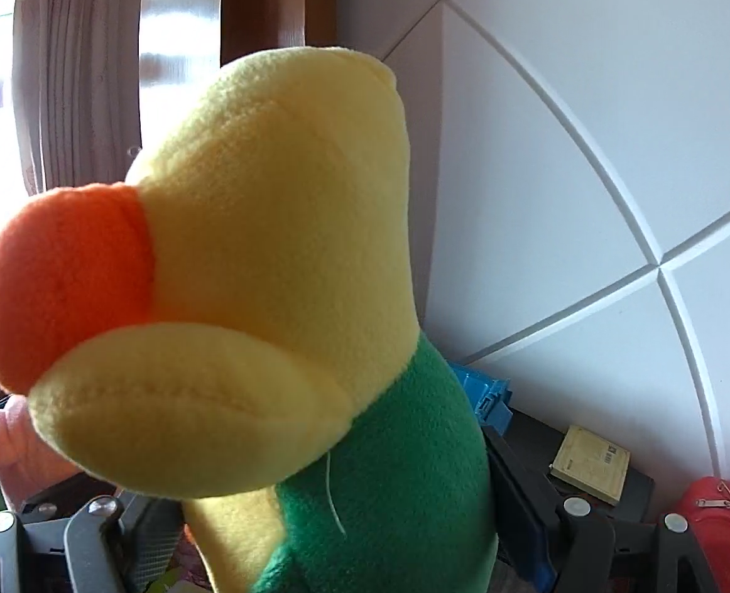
The spot at (516, 440) has a depth from the camera of 43.6 cm.
The camera sees the spot at (370, 27) at a depth of 43.7 cm.
The spot at (450, 518) appears at a camera distance of 7.0 cm.
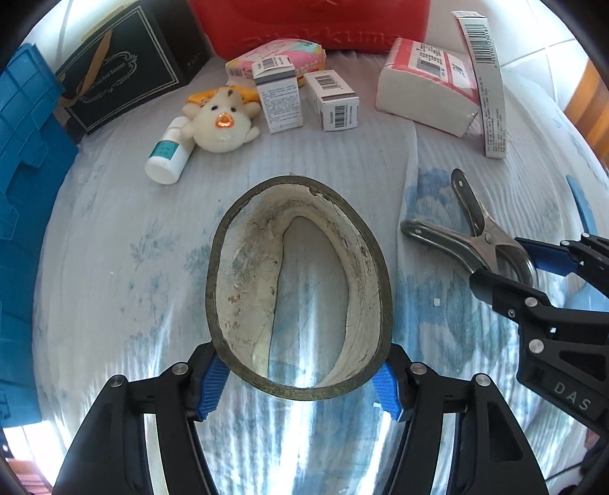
The spot at (316, 144) has a depth from the camera of 16.7 cm.
The camera sees the spot at (256, 347) at a depth of 11.5 cm.
The spot at (217, 317) appears at a camera distance of 9.0 cm.
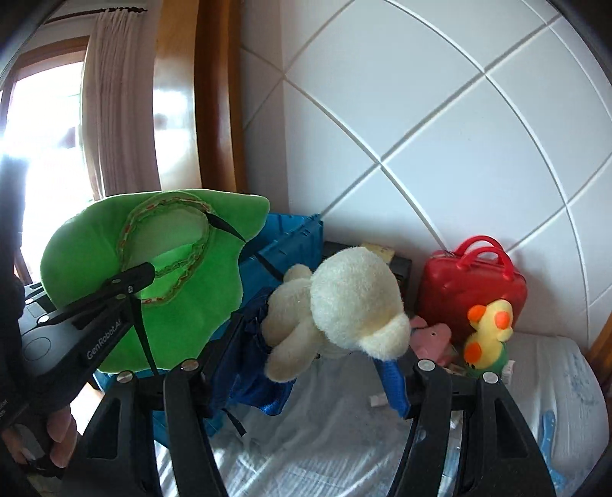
The spot at (337, 122) has a depth from the camera of 56.4 cm.
The camera sees the spot at (318, 382) at a depth of 47.2 cm.
The spot at (334, 313) appears at a camera distance of 7.8 cm.
